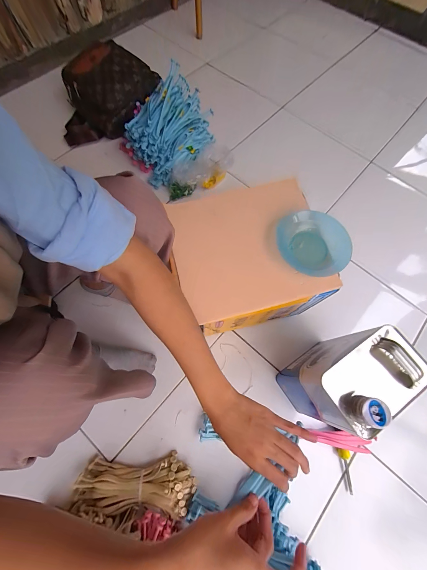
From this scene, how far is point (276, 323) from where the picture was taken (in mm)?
660

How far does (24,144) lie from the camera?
0.574ft

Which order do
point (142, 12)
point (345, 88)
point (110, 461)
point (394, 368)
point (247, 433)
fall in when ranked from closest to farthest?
point (247, 433), point (394, 368), point (110, 461), point (142, 12), point (345, 88)

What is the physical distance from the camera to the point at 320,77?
0.97m

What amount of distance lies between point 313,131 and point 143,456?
110.5 centimetres

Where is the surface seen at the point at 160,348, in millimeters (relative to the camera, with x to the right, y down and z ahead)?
(-136, 160, 602)

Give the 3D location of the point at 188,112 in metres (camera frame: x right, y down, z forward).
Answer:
(-0.074, -0.500, 0.689)

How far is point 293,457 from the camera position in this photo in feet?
0.97

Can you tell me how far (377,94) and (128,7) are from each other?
1.08m

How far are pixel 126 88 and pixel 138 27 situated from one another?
45.1 centimetres

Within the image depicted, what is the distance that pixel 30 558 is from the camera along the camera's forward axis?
20.6 centimetres

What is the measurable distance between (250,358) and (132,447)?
330mm

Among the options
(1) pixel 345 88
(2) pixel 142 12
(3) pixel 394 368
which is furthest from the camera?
(1) pixel 345 88

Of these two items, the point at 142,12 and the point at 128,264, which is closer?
the point at 128,264

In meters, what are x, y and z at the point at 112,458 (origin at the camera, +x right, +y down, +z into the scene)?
(-0.216, 0.369, 0.504)

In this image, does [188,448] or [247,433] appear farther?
[188,448]

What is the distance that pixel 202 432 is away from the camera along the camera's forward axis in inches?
20.53

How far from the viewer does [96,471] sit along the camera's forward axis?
0.48m

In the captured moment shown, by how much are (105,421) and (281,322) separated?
495mm

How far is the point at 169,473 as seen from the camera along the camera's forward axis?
47.5cm

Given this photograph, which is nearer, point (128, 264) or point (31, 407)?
point (31, 407)

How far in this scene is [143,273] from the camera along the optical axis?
10.17 inches

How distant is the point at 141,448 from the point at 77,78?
1.05 meters
